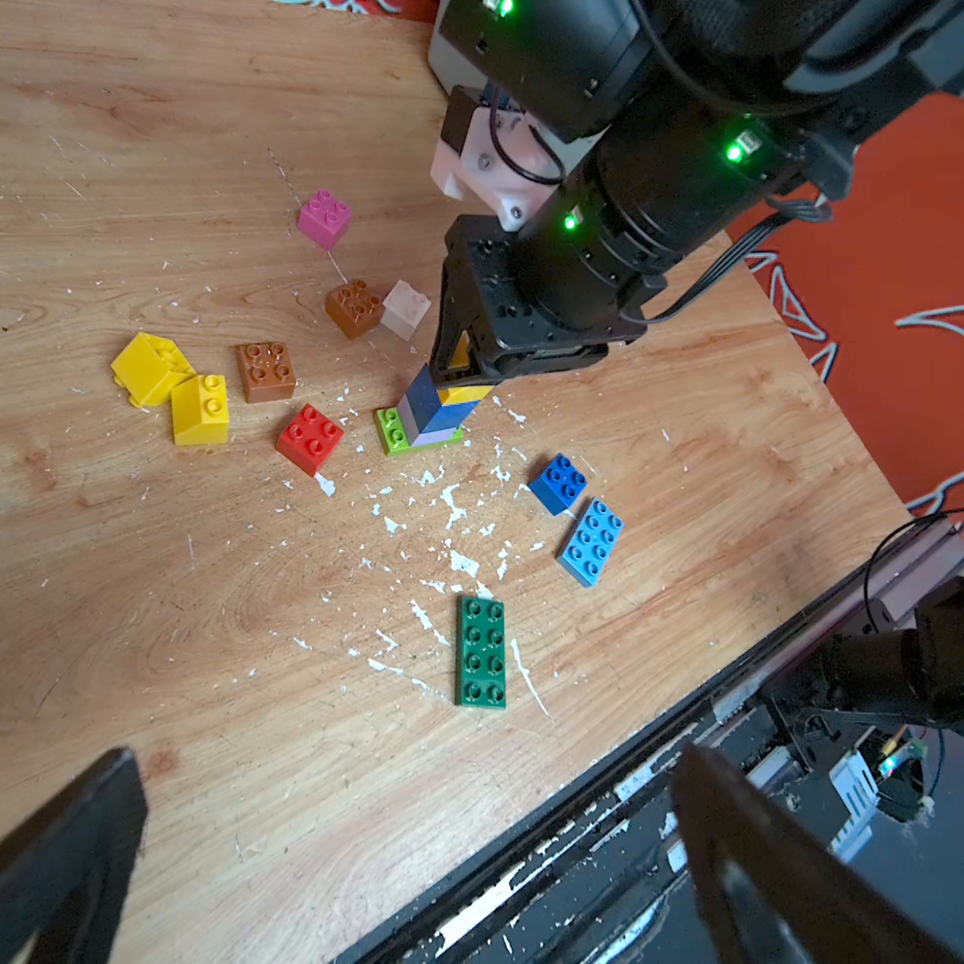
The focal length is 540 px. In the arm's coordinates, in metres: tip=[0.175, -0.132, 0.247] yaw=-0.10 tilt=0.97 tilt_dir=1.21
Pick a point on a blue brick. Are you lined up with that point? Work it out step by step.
Blue brick: at (596, 537)
Going straight down, the gripper lands at: (252, 753)
Error right in the image: about 0.242 m
Error up in the image: about 0.141 m
Image right, in the arm's axes = (cos(yaw), sin(yaw)) = (cos(-0.10), sin(-0.10)) = (0.995, -0.100)
Image up, in the arm's axes = (-sin(yaw), cos(yaw)) = (0.100, 0.995)
Move = error right * image right + error up * image up = 0.242 * (0.995, -0.100) + 0.141 * (0.100, 0.995) = (0.255, 0.116) m
New position = tip + move = (0.175, -0.132) + (0.255, 0.116) = (0.430, -0.016) m
Length of the move = sqrt(0.255^2 + 0.116^2) = 0.280 m
Lined up (within 0.02 m)? 0.280 >= 0.02, so no
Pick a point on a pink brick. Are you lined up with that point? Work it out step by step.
Pink brick: at (323, 215)
Going straight down, the gripper lands at: (252, 753)
Error right in the image: about 0.010 m
Error up in the image: about 0.363 m
Image right, in the arm's axes = (cos(yaw), sin(yaw)) = (cos(-0.10), sin(-0.10)) = (0.995, -0.100)
Image up, in the arm's axes = (-sin(yaw), cos(yaw)) = (0.100, 0.995)
Move = error right * image right + error up * image up = 0.010 * (0.995, -0.100) + 0.363 * (0.100, 0.995) = (0.046, 0.360) m
New position = tip + move = (0.175, -0.132) + (0.046, 0.360) = (0.221, 0.228) m
Length of the move = sqrt(0.046^2 + 0.360^2) = 0.363 m
Lined up (within 0.02 m)? 0.363 >= 0.02, so no
